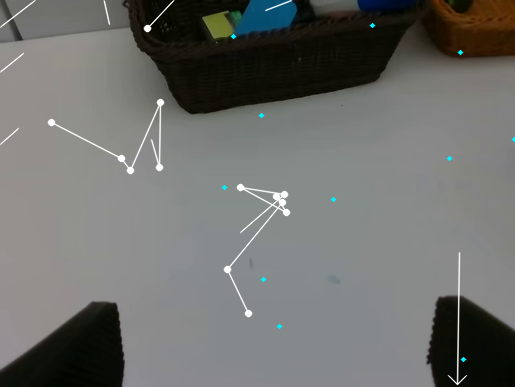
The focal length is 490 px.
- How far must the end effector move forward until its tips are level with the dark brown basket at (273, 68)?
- roughly 15.7 inches
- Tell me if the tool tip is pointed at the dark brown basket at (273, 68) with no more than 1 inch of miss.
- yes
